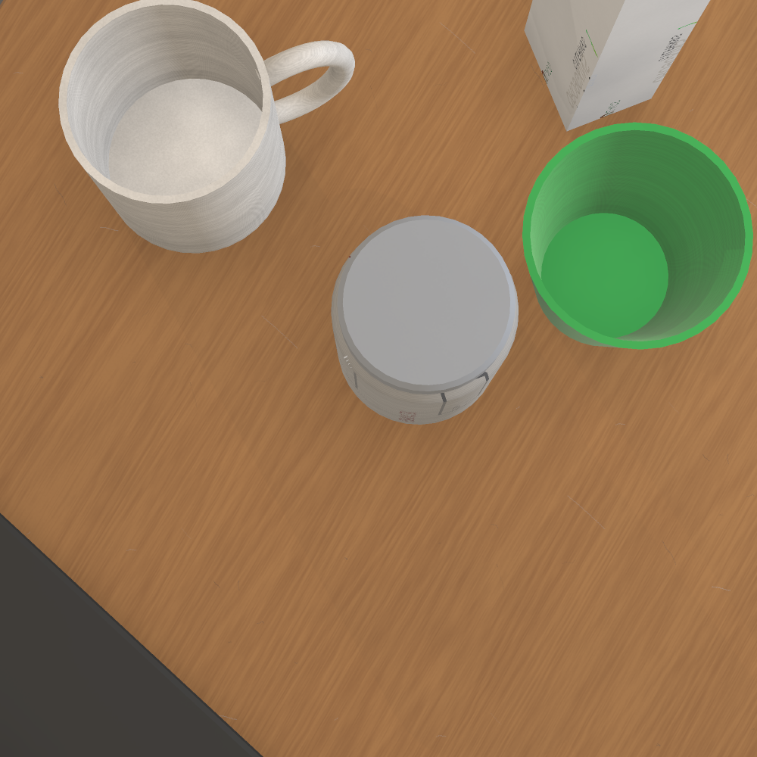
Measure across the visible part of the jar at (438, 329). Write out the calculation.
Real size: about 6.9 cm
Edge pixels: (343, 266), (497, 369)
Size in pixels = sqrt((497 - 343)^2 + (369 - 266)^2) = 185 px
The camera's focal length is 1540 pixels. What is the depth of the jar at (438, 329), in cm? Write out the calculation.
Distance = focal length * real size / size in pixels = 1540 * 6.9 / 185 = 57.4 cm
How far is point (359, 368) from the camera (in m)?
0.565
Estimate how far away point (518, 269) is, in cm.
67.0
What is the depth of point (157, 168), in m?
0.670
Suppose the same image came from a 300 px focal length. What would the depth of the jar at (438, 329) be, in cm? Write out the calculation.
Distance = focal length * real size / size in pixels = 300 * 6.9 / 185 = 11.2 cm
